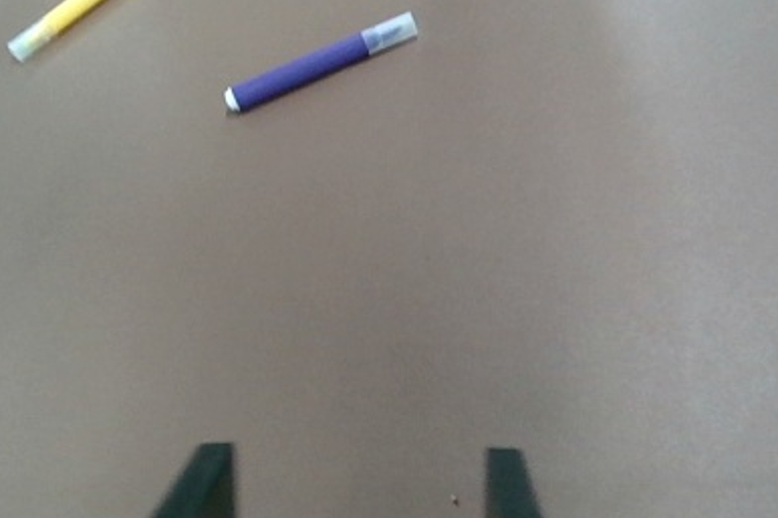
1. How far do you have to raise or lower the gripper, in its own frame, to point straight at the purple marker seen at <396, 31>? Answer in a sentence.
The gripper's vertical error to the purple marker seen at <396, 31>, expressed in its own frame, is 132 mm up.
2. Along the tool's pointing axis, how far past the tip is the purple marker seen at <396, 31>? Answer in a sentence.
Along the tool axis, the purple marker seen at <396, 31> sits beyond the tool tip by 362 mm.
